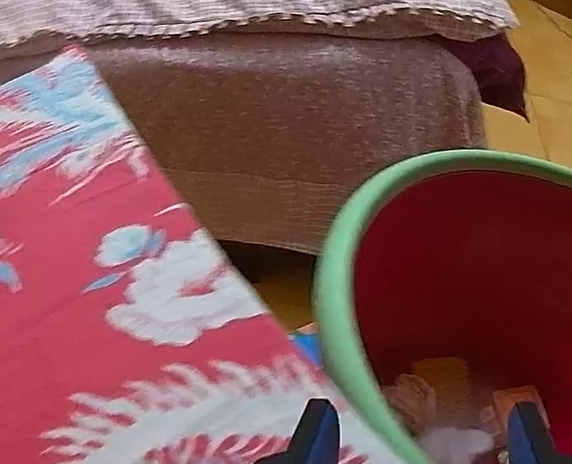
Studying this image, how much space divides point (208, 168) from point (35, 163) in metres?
0.405

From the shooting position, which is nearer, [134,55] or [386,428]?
[386,428]

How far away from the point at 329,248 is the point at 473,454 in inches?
10.23

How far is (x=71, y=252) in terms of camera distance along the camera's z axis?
0.738 ft

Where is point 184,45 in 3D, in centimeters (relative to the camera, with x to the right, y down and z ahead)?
(-13.3, -22.3, 58.5)

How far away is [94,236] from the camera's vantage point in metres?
0.232

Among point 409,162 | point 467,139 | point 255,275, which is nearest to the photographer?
point 409,162

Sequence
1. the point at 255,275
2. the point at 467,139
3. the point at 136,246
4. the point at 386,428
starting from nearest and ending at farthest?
1. the point at 386,428
2. the point at 136,246
3. the point at 467,139
4. the point at 255,275

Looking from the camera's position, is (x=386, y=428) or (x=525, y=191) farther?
(x=525, y=191)

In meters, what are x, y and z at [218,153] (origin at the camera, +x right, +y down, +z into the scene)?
(-0.090, -0.102, 0.655)

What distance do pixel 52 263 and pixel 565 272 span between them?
0.331 m

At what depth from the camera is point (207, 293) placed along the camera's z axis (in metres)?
0.207

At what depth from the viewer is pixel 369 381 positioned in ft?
0.624

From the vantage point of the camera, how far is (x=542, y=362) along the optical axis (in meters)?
0.389

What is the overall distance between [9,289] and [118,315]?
63 mm

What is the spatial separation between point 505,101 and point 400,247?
453 millimetres

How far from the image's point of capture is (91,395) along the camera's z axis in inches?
6.97

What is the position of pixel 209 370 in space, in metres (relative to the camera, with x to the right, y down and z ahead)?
(-0.030, 0.050, 0.183)

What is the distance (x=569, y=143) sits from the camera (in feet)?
3.976

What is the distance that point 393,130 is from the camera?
1.966ft

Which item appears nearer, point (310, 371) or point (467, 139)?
point (310, 371)

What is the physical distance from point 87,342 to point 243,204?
1.695 feet

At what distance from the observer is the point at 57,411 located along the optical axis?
173 millimetres
